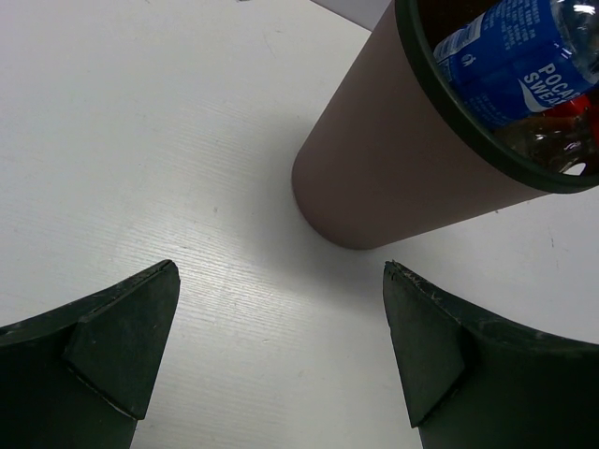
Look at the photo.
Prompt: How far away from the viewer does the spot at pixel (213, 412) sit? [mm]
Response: Approx. 331 millimeters

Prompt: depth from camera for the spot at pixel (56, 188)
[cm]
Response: Approx. 34.0 centimeters

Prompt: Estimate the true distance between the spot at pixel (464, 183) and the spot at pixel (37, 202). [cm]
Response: Approx. 35.6 centimeters

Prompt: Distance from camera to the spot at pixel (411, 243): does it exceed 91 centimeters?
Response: No

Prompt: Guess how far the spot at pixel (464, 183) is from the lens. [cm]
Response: Approx. 23.3 centimeters

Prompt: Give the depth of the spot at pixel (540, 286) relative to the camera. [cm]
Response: Approx. 51.8 centimeters

